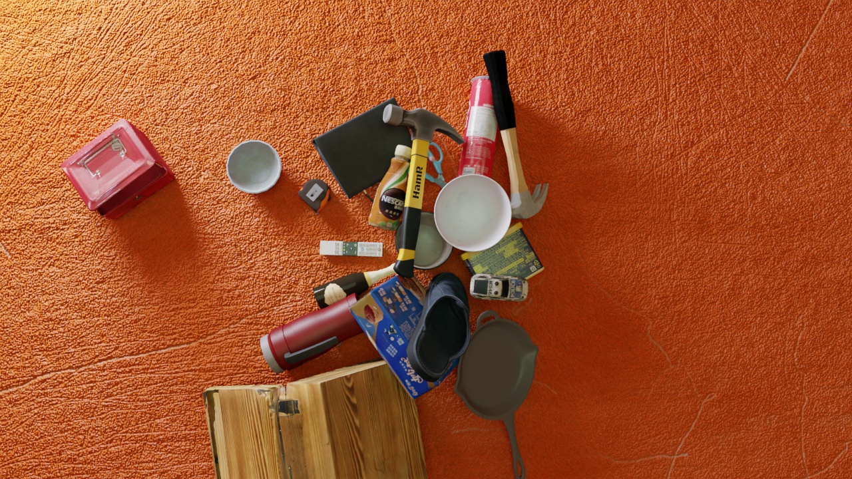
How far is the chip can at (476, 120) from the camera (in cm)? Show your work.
Edges: (487, 75), (472, 174)
True size across the line of sight ≈ 20.1 cm
Size in the image = sqrt((487 - 472)^2 + (174 - 75)^2) = 100 px
Focal length ≈ 610 px
Distance = focal length * true size / size in the image = 610 * 20.1 / 100 = 122.6 cm
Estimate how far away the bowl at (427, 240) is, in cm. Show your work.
Edges: (401, 227), (428, 269)
True size across the line of sight ≈ 10.0 cm
Size in the image = sqrt((428 - 401)^2 + (269 - 227)^2) = 50 px
Distance = focal length * true size / size in the image = 610 * 10.0 / 50 = 122.0 cm
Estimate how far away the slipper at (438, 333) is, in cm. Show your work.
Edges: (460, 279), (426, 380)
True size across the line of sight ≈ 19.4 cm
Size in the image = sqrt((460 - 426)^2 + (380 - 279)^2) = 107 px
Distance = focal length * true size / size in the image = 610 * 19.4 / 107 = 110.6 cm
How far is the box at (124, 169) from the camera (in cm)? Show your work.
Edges: (81, 197), (152, 144)
True size across the line of sight ≈ 17.2 cm
Size in the image = sqrt((152 - 81)^2 + (197 - 144)^2) = 89 px
Distance = focal length * true size / size in the image = 610 * 17.2 / 89 = 117.9 cm
